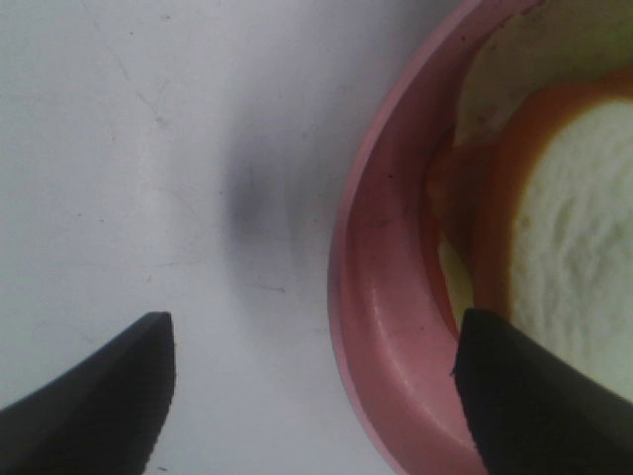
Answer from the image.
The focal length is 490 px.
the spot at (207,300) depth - 7.0 inches
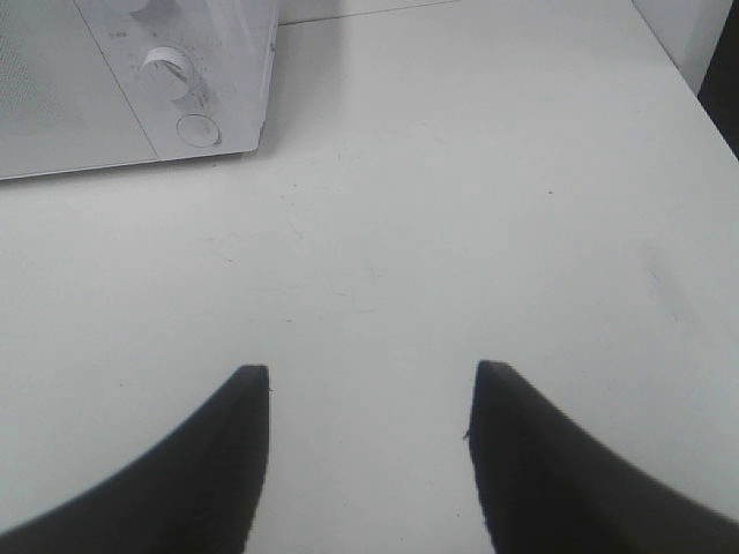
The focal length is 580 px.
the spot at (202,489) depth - 3.0 inches
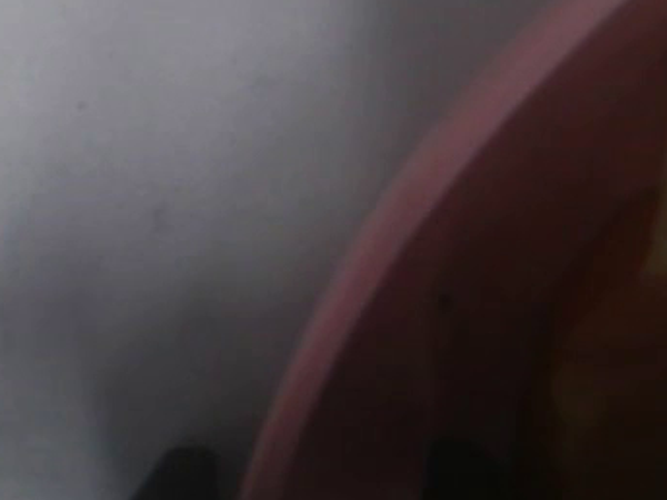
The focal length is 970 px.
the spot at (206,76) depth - 4.3 inches
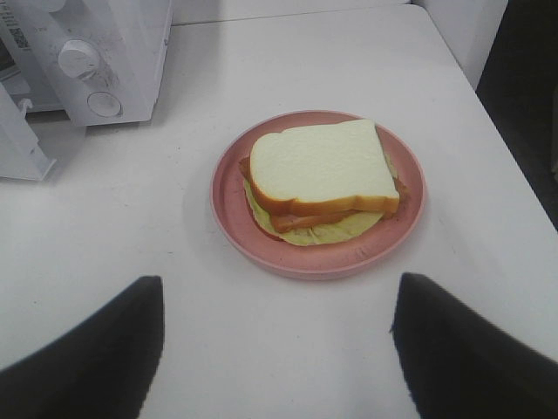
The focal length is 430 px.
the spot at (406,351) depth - 4.4 inches
